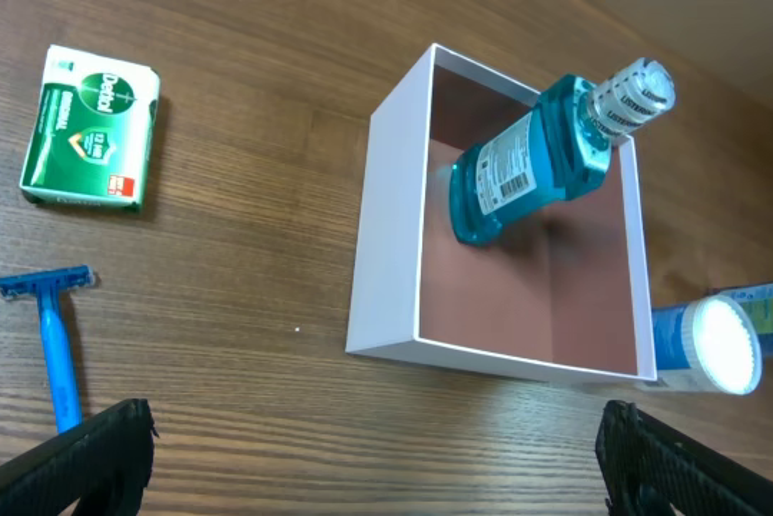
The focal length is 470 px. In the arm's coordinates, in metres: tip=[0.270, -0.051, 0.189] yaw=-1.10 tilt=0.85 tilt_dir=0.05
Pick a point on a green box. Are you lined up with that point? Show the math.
Green box: at (88, 152)
Where the gripper would land if it went straight down: (225, 407)
Gap right in the picture ≈ -0.089 m
Gap up in the picture ≈ 0.130 m
Picture right, in the arm's axes = (cos(yaw), sin(yaw)) = (cos(-1.10), sin(-1.10)) = (0.454, -0.891)
Picture up, in the arm's axes = (-sin(yaw), cos(yaw)) = (0.891, 0.454)
Move = gap right * picture right + gap up * picture up = -0.089 * (0.454, -0.891) + 0.130 * (0.891, 0.454) = (0.075, 0.138) m
Target = tip + move = (0.270, -0.051) + (0.075, 0.138) = (0.345, 0.087) m
Distance to move = sqrt(0.075^2 + 0.138^2) = 0.157 m
Lined up (within 0.02 m)? 0.157 >= 0.02, so no
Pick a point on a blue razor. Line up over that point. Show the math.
Blue razor: at (43, 285)
Where the gripper would land if it went straight down: (225, 407)
Gap right in the picture ≈ -0.098 m
Gap up in the picture ≈ 0.059 m
Picture right, in the arm's axes = (cos(yaw), sin(yaw)) = (cos(-1.10), sin(-1.10)) = (0.454, -0.891)
Picture up, in the arm's axes = (-sin(yaw), cos(yaw)) = (0.891, 0.454)
Move = gap right * picture right + gap up * picture up = -0.098 * (0.454, -0.891) + 0.059 * (0.891, 0.454) = (0.008, 0.114) m
Target = tip + move = (0.270, -0.051) + (0.008, 0.114) = (0.278, 0.063) m
Distance to move = sqrt(0.008^2 + 0.114^2) = 0.114 m
Already lined up (within 0.02 m)? 0.114 >= 0.02, so no
